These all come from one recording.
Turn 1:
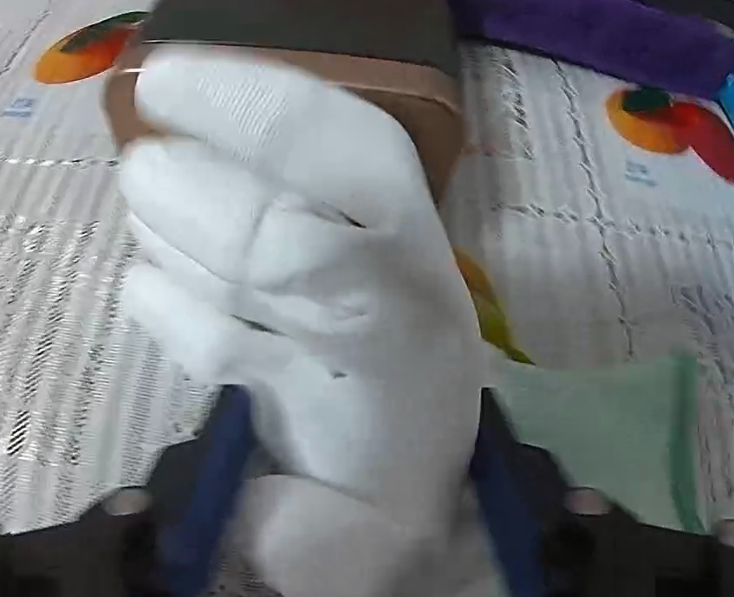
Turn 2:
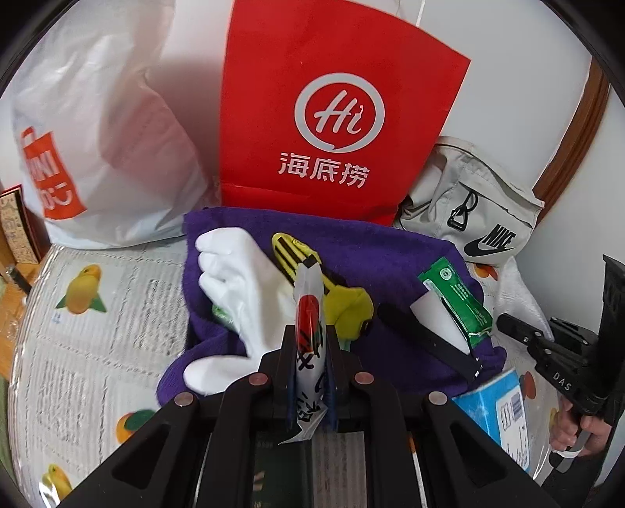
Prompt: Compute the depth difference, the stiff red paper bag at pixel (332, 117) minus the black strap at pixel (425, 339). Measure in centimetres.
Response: -3.0 cm

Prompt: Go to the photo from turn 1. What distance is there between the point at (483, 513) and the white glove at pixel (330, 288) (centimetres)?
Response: 5.0 cm

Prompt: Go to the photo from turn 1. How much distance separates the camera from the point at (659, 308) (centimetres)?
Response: 15.6 cm

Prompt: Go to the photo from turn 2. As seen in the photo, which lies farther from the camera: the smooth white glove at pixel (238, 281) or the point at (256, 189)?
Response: the point at (256, 189)

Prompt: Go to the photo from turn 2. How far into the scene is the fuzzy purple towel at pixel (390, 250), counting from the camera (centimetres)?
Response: 30.2 cm

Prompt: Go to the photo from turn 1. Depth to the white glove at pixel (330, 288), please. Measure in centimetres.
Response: 9.1 cm

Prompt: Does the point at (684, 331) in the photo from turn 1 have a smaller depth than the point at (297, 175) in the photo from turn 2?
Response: yes

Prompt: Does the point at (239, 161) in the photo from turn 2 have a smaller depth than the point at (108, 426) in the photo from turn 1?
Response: no

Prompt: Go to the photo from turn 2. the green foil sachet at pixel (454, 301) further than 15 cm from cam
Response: yes

